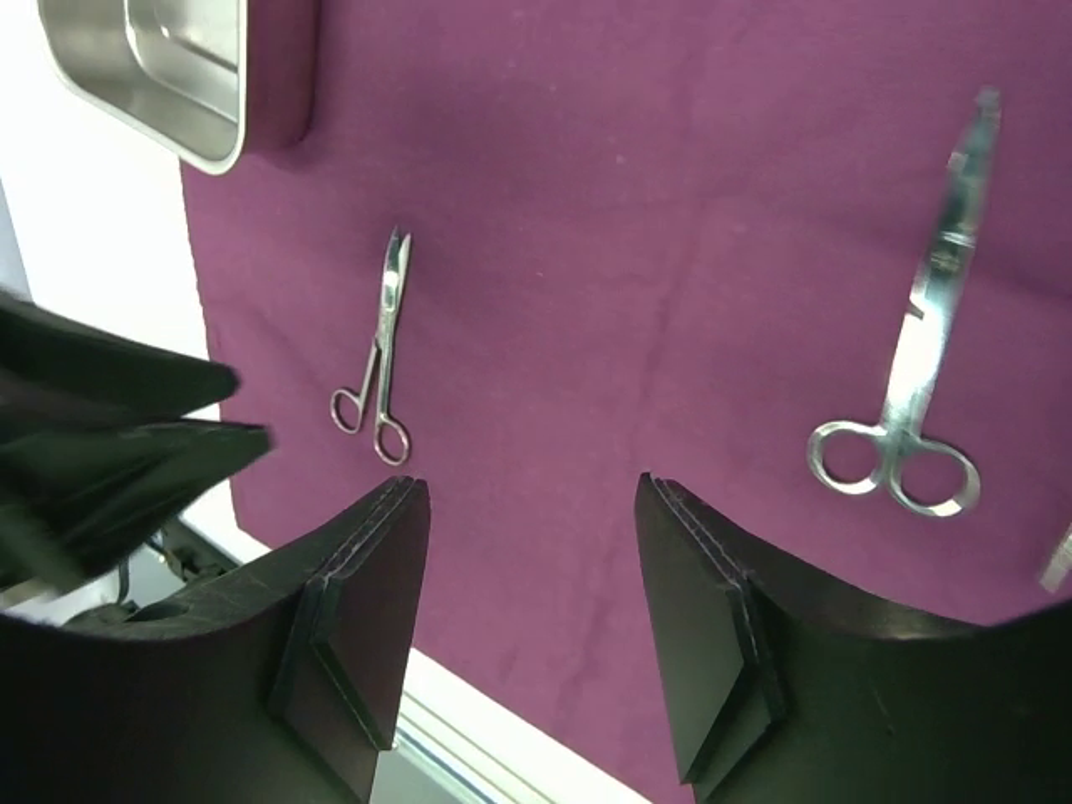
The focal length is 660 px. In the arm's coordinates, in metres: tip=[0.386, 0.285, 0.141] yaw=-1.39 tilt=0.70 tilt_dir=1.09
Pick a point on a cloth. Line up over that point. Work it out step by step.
Cloth: pixel (667, 201)
Where the gripper would land: (713, 324)
Gap right in the image ≈ -0.023 m
Gap up in the image ≈ 0.043 m
Image right, in the arm's axes = (cos(yaw), sin(yaw)) = (cos(-1.39), sin(-1.39)) = (0.180, -0.984)
Image up, in the arm's axes = (-sin(yaw), cos(yaw)) = (0.984, 0.180)
Move = gap right × image right + gap up × image up = -0.023 × (0.180, -0.984) + 0.043 × (0.984, 0.180) = (0.038, 0.030) m
New position = tip + move = (0.386, 0.285) + (0.038, 0.030) = (0.424, 0.315) m
Length of the move = √(0.038² + 0.030²) = 0.048 m
Lined up before moving (within 0.02 m)? 0.048 ≥ 0.02, so no
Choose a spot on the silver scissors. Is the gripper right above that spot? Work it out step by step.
Silver scissors: pixel (895, 436)
Where the gripper would land: (713, 324)
Gap right in the image ≈ 0.067 m
Gap up in the image ≈ -0.027 m
Image right, in the arm's axes = (cos(yaw), sin(yaw)) = (cos(-1.39), sin(-1.39)) = (0.180, -0.984)
Image up, in the arm's axes = (-sin(yaw), cos(yaw)) = (0.984, 0.180)
Move = gap right × image right + gap up × image up = 0.067 × (0.180, -0.984) + (-0.027) × (0.984, 0.180) = (-0.015, -0.071) m
New position = tip + move = (0.386, 0.285) + (-0.015, -0.071) = (0.371, 0.214) m
Length of the move = √((-0.015)² + (-0.071)²) = 0.073 m
Lined up (within 0.02 m)? 0.073 ≥ 0.02, so no
